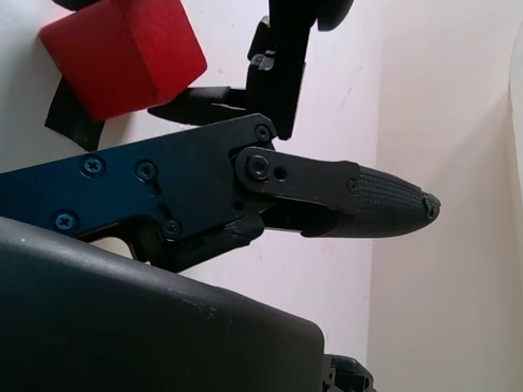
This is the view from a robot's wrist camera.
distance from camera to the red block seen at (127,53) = 0.183 m
